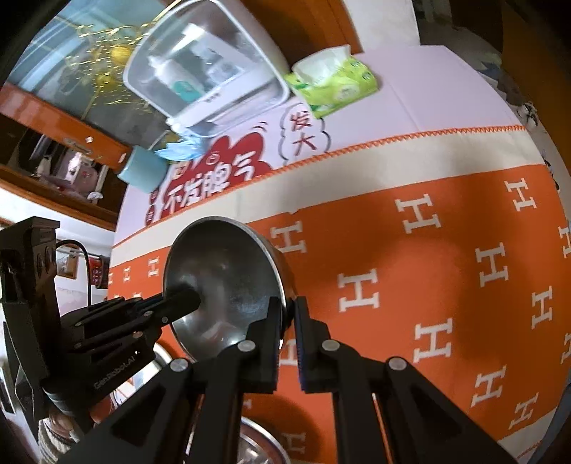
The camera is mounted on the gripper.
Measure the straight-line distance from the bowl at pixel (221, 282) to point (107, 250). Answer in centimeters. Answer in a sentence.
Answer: Going straight from the bowl at pixel (221, 282) to point (107, 250) covers 199.6 centimeters.
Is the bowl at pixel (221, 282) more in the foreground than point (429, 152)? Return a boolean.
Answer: true
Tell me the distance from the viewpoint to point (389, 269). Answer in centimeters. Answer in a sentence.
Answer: Point (389, 269) has a depth from the camera of 22.8 centimeters.
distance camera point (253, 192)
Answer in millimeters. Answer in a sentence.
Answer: Point (253, 192) sits 348 millimeters from the camera.
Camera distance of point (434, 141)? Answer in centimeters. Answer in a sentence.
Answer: Measured from the camera, point (434, 141) is 22.8 centimeters away.
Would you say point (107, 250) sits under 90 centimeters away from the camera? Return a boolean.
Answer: false
